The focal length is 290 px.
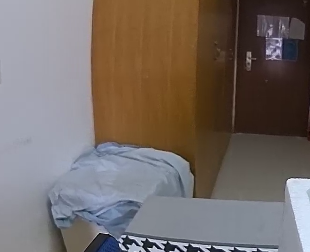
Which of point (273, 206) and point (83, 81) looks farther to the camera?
point (83, 81)

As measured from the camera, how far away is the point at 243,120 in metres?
3.81

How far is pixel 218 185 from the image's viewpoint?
7.589 ft

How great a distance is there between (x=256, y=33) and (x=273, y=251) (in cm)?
363.2

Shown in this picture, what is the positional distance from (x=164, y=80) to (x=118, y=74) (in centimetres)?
26.2

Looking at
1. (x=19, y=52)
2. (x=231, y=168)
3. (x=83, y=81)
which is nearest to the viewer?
(x=19, y=52)

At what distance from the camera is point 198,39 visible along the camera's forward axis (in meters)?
1.38

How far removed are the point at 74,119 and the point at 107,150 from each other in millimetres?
249

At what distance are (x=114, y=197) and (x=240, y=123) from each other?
3.03 metres

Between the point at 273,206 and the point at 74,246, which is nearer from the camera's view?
the point at 273,206

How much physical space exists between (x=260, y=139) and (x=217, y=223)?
325.8cm

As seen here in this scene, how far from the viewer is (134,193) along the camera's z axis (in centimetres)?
115.3

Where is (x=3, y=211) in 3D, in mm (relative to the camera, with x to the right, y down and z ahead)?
(-607, 299, 971)

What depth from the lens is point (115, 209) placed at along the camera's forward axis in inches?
43.72

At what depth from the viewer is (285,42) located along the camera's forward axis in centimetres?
341.4

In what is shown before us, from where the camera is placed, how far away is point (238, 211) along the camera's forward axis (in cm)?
51.0

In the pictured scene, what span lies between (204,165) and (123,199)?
0.77m

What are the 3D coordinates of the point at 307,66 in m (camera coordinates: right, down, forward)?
(1.968, -0.833, 3.377)

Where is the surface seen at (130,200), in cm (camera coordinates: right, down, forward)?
(-10.6, 28.8, 111.7)

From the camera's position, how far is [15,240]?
1011 mm

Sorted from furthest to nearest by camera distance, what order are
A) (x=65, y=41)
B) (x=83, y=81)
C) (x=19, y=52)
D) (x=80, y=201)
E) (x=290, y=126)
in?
(x=290, y=126), (x=83, y=81), (x=65, y=41), (x=80, y=201), (x=19, y=52)

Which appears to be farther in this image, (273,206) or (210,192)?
(210,192)

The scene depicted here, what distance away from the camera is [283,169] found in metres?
2.53
